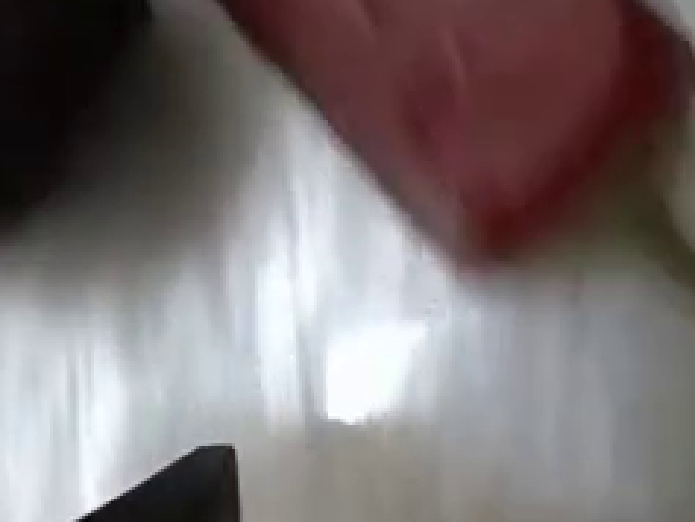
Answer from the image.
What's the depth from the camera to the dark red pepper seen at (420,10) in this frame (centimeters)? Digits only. 10.1
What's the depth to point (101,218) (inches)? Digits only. 5.8
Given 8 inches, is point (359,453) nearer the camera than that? Yep
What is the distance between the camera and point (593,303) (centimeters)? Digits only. 12.7
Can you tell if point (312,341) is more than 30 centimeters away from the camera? Nope
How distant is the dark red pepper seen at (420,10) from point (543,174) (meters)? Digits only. 0.021
